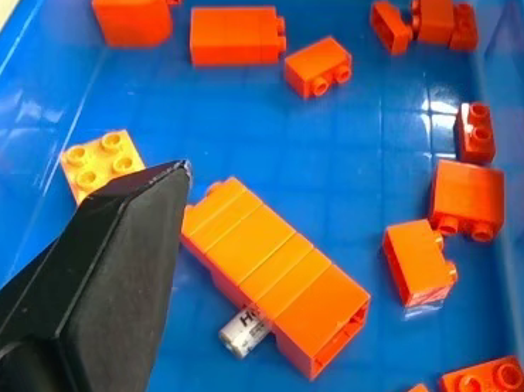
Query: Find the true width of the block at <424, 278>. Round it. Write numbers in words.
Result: two centimetres
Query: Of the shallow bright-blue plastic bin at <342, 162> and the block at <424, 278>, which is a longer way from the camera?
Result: the shallow bright-blue plastic bin
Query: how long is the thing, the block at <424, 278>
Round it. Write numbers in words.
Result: three centimetres
